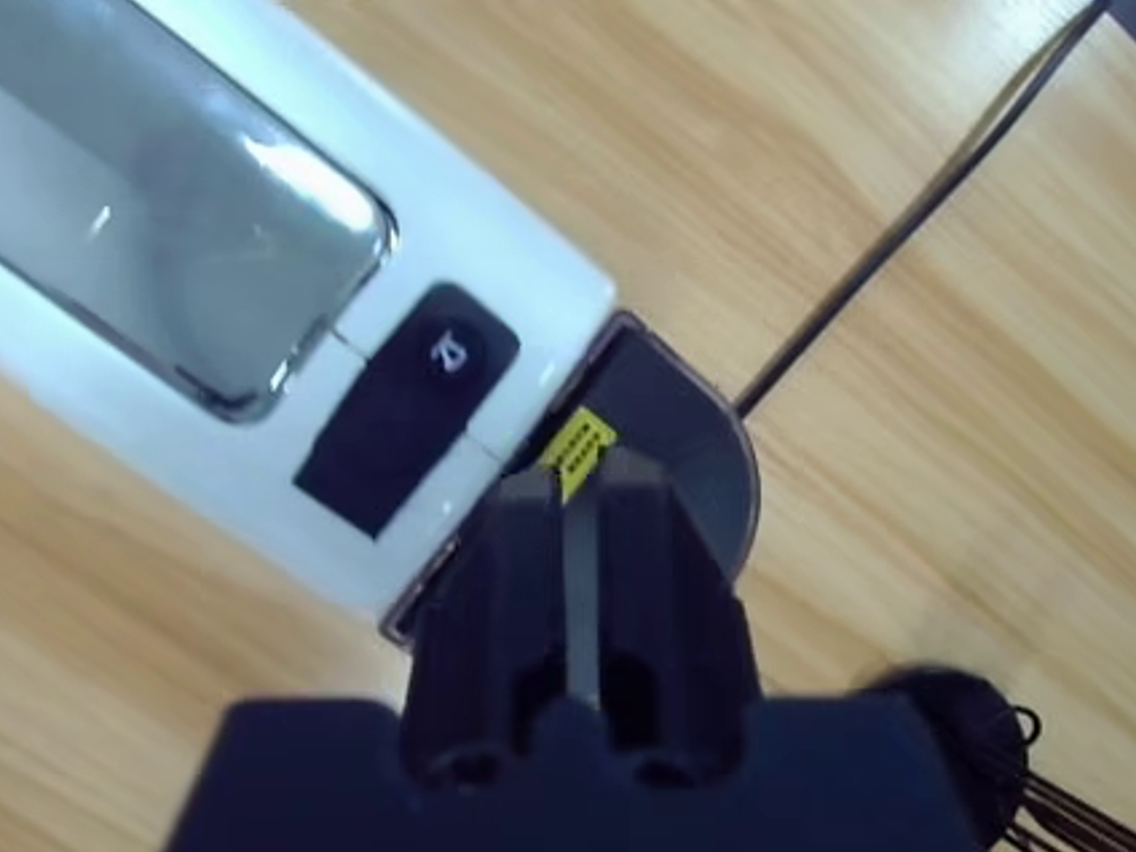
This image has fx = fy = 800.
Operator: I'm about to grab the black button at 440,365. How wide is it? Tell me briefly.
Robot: I'd estimate 2.0 centimetres.
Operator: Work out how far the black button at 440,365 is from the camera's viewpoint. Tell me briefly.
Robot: I'd say 14.7 centimetres.
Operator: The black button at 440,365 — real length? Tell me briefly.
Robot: Somewhere around 4.7 centimetres.
